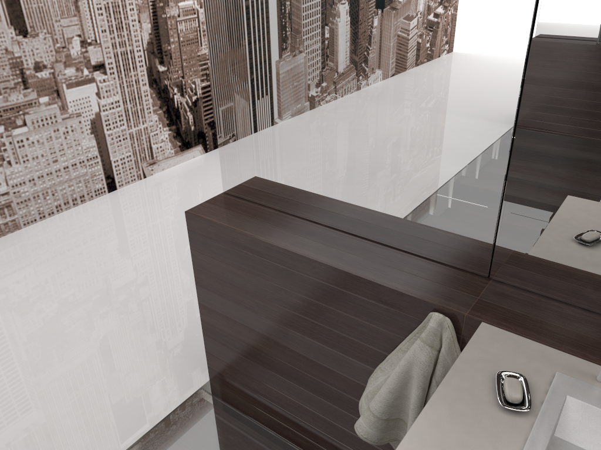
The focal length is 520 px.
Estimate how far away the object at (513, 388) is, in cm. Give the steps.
Edges: (513, 377), (513, 404)
Actual size ~ 5.4 cm
Apparent size = 404 - 377 = 27 px
Depth = focal length * actual size / apparent size = 520 * 5.4 / 27 = 104.0 cm
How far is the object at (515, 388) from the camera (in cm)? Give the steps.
Edges: (513, 371), (513, 410)
Actual size ~ 7.9 cm
Apparent size = 410 - 371 = 39 px
Depth = focal length * actual size / apparent size = 520 * 7.9 / 39 = 105.3 cm
